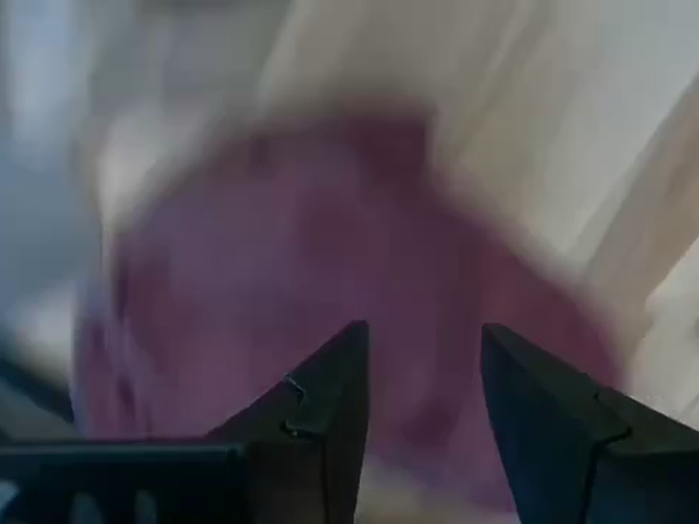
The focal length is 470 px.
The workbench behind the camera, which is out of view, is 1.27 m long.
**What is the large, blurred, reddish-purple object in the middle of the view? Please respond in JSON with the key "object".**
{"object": "cloth"}

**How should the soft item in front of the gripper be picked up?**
Pinch a fold gently, then lift slowly.

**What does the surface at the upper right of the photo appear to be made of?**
Light-coloured wood

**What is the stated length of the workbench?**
1.27 m

**Say how much deeper the surface at (399,73) sits than the surface at (526,390). A rough figure will do.**
147 millimeters

